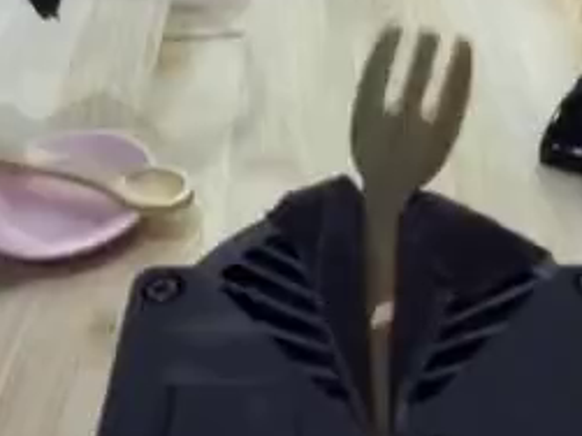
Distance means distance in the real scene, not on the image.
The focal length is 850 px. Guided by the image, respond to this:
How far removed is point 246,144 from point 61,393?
145 mm

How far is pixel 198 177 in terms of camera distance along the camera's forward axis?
0.389 meters

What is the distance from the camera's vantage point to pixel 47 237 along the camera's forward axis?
0.362 meters

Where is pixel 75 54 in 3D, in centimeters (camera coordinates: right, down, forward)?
(-11.6, -8.9, 47.0)

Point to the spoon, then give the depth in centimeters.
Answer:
(89, 182), 36.7 centimeters

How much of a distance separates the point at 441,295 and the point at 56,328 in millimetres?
223

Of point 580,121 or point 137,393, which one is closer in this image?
point 137,393

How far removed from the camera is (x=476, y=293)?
0.141 m

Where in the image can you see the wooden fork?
[402, 131]

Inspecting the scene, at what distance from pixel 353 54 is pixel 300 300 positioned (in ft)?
1.050

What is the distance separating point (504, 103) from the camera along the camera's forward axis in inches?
16.10

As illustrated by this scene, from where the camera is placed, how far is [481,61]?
1.433ft

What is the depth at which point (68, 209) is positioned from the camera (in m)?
0.374

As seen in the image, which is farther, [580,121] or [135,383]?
[580,121]

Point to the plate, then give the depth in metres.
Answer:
[40,216], 0.373 metres

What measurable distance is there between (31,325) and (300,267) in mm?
209

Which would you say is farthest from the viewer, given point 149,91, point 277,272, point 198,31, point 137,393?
point 198,31

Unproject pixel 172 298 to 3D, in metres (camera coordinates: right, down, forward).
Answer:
(-0.019, 0.013, 0.141)

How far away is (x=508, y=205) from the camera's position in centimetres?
35.8

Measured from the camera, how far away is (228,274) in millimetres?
150
